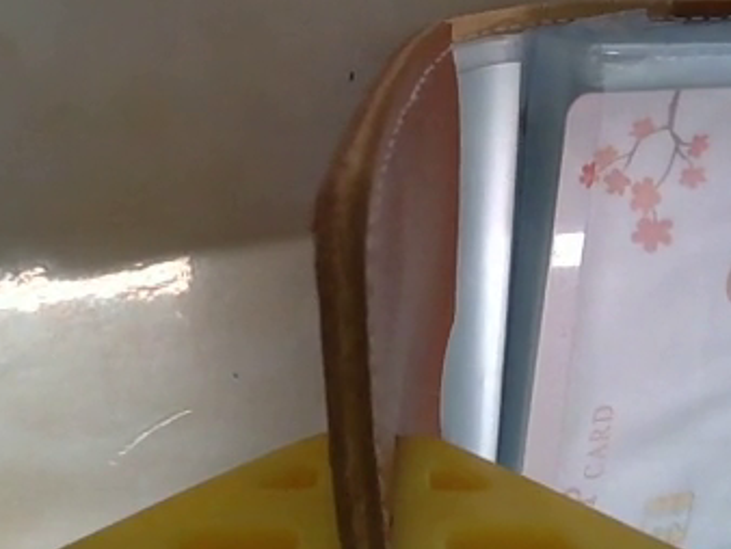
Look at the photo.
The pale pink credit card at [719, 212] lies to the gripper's right.
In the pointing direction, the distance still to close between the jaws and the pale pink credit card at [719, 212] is 3.7 centimetres.
